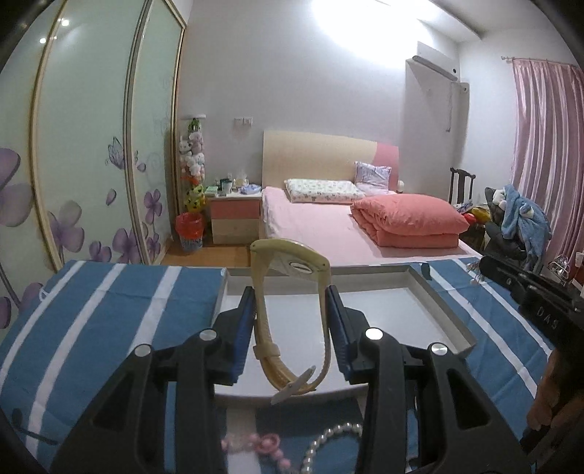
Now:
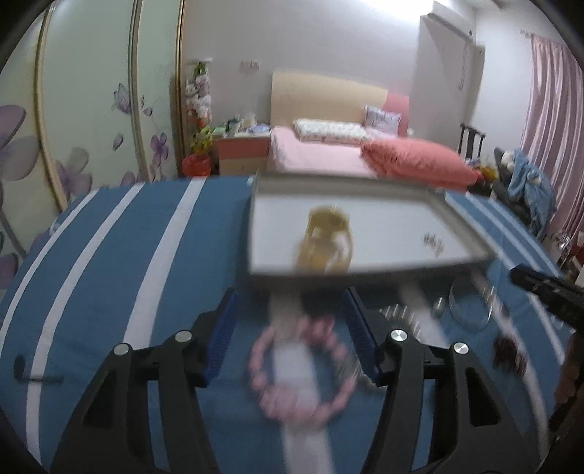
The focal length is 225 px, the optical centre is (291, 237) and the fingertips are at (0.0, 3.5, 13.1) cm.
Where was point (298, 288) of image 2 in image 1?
[254, 406]
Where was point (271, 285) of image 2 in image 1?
[226, 403]
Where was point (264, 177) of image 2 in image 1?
[233, 273]
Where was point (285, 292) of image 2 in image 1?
[241, 408]
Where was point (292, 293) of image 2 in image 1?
[248, 409]
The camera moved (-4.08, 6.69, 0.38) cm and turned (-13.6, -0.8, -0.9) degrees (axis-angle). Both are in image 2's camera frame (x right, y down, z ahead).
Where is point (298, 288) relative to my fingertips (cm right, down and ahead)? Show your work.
In image 1: (254, 406)
Lens distortion: too large to triangulate
Depth: about 19.0 cm
Right of the camera = (x - centre x) * depth / focal length = (298 - 291) * 19.0 / 225 = 0.6 cm
Down from the camera = (y - centre y) * depth / focal length = (288 - 237) * 19.0 / 225 = 4.3 cm
Offset = (right, down, depth) - fingertips = (0.6, 4.3, 19.0) - (0.0, 3.5, 13.1) = (0.6, 0.8, 5.9) cm
Between the fingers? no
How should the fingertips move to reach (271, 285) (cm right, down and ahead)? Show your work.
In image 1: (226, 403)
Lens distortion: too large to triangulate
Depth: about 18.4 cm
Right of the camera = (x - centre x) * depth / focal length = (271 - 291) * 18.4 / 225 = -1.6 cm
Down from the camera = (y - centre y) * depth / focal length = (285 - 237) * 18.4 / 225 = 3.9 cm
Offset = (right, down, depth) - fingertips = (-1.6, 3.9, 18.4) - (0.0, 3.5, 13.1) = (-1.6, 0.4, 5.3) cm
Between the fingers? no
